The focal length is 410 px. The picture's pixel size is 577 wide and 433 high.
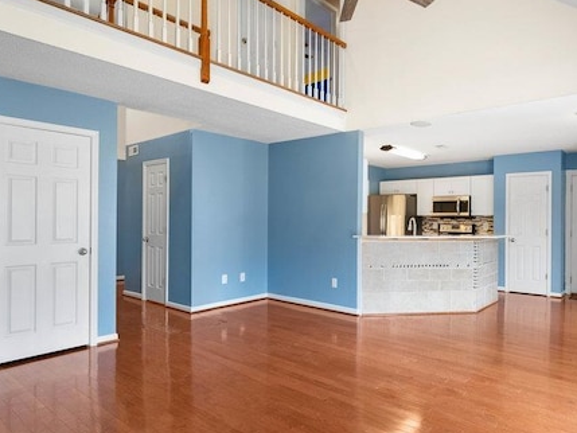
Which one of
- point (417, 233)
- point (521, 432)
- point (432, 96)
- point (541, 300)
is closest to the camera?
point (521, 432)

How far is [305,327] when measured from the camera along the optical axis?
4617 millimetres

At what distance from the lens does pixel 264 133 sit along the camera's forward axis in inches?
215

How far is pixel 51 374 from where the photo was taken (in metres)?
3.45

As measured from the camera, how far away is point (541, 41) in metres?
3.52

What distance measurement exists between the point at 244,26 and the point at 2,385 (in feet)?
15.0

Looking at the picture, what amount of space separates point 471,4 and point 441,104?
1.02 meters

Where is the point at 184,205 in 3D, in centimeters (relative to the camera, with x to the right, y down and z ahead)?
(-132, -15, 550)

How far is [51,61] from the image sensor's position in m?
3.15

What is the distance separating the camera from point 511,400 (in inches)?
104

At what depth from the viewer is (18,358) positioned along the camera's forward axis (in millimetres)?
3753

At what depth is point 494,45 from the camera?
12.6ft

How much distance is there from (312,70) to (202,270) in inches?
118

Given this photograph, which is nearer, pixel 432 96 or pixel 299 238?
pixel 432 96

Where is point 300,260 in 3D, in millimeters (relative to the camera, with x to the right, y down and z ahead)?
(191, 613, 5785)

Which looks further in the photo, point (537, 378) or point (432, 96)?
point (432, 96)

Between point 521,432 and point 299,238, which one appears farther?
point 299,238

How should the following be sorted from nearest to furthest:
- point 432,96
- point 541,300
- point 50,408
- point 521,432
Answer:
point 521,432 < point 50,408 < point 432,96 < point 541,300

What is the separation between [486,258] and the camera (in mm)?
5347

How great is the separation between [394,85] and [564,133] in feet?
7.69

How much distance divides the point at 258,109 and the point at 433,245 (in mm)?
2684

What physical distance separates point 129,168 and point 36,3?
4.03 m

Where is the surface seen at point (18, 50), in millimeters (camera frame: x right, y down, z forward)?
(-1806, -1125, 2985)
